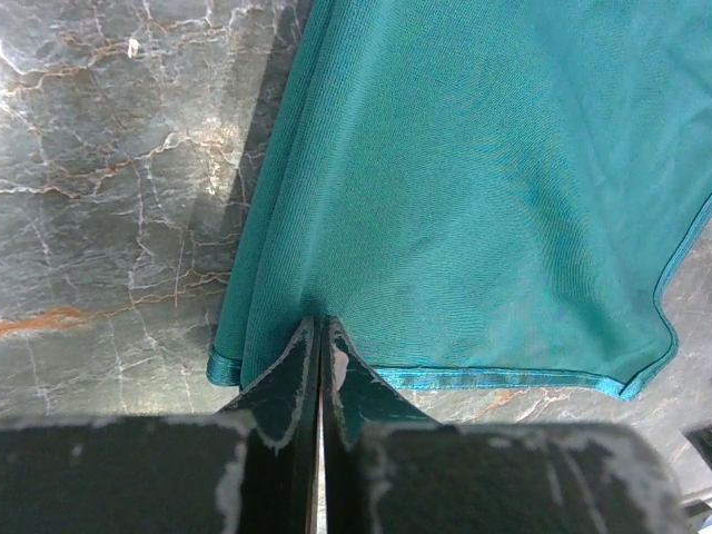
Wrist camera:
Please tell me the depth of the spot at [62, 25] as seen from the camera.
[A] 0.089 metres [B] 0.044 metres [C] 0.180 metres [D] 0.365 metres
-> A
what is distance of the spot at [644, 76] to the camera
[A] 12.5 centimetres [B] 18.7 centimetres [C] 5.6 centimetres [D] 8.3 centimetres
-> B
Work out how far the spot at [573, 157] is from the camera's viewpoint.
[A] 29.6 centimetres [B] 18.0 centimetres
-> B
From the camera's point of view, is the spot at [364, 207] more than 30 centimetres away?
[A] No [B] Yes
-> A
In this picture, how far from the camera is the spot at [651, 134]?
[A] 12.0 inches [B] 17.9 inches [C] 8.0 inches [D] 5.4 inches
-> C
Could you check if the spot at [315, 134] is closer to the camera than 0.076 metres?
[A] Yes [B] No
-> B
